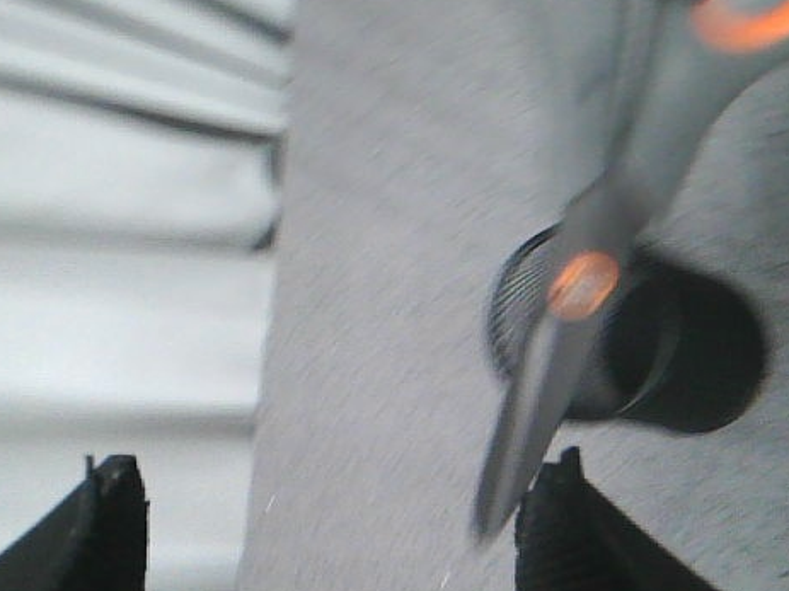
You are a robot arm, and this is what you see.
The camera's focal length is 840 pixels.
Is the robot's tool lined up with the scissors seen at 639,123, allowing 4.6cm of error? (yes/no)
no
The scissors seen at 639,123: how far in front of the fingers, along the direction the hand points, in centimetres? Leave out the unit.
9.5
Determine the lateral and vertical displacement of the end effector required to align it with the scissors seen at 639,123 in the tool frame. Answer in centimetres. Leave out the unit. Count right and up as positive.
(7.1, 3.8)
